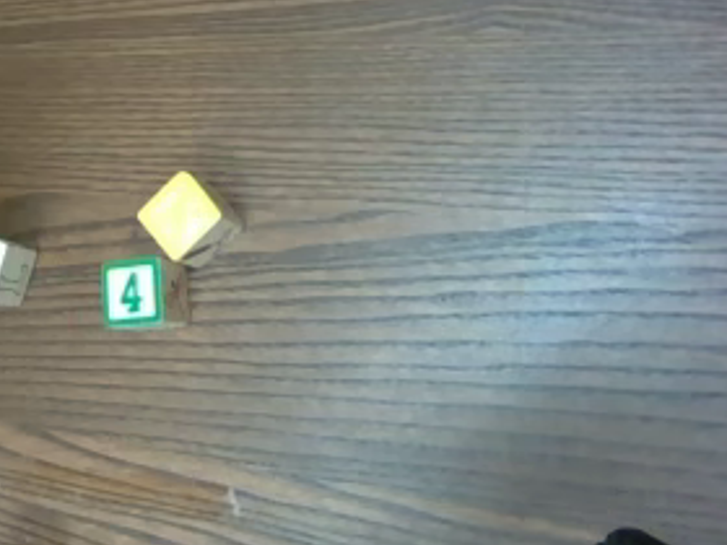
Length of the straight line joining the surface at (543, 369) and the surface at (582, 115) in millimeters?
about 104 millimetres
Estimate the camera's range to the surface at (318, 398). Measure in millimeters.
about 372 millimetres
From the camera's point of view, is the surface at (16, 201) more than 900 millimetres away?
nope
